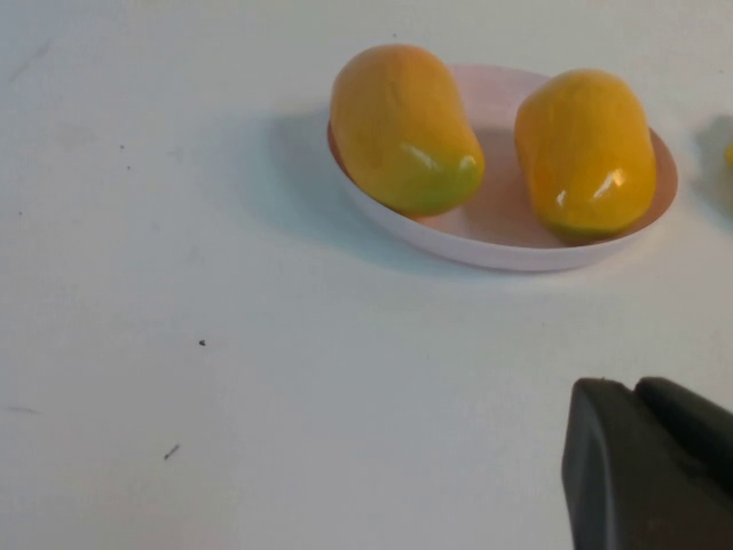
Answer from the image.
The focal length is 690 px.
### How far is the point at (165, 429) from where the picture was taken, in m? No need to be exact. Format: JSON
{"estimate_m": 0.25}

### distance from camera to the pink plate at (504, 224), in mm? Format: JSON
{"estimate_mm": 353}

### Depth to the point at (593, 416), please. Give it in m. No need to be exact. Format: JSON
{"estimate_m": 0.10}

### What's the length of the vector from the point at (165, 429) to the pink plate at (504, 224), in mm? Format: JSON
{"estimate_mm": 194}

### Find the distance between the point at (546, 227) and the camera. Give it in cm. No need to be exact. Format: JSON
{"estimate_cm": 33}

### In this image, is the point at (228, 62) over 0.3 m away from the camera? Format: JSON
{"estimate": true}

